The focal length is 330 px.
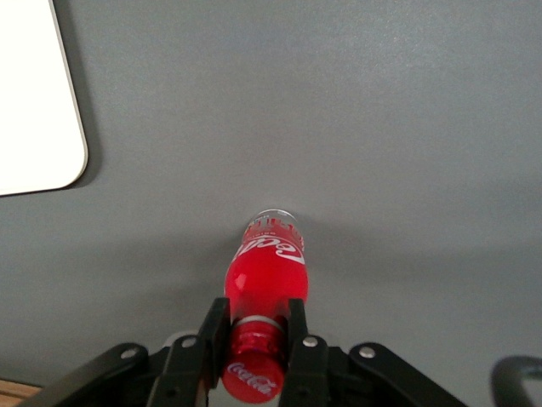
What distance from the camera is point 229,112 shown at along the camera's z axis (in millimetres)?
279

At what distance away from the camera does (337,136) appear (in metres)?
0.279

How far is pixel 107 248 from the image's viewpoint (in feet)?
1.010

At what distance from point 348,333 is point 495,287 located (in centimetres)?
14.3

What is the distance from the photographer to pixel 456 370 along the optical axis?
318mm

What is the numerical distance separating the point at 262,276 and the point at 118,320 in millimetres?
232

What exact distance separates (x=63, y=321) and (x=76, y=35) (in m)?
0.267

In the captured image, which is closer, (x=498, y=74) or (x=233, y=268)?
(x=233, y=268)

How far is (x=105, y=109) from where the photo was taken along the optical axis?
11.10 inches

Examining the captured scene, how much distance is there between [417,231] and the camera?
0.959 ft

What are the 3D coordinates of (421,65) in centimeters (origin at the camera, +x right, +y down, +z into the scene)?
(12.3, -11.3, 26.4)

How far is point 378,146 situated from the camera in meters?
0.279

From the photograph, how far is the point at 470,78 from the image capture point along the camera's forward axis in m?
0.264

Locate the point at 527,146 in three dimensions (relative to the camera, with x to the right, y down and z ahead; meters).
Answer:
(0.217, -0.049, 0.273)

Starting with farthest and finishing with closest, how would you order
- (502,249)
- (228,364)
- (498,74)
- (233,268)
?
(502,249)
(498,74)
(233,268)
(228,364)

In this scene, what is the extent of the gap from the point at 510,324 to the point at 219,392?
0.960 ft

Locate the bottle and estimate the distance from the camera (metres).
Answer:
(264,272), 0.164 metres
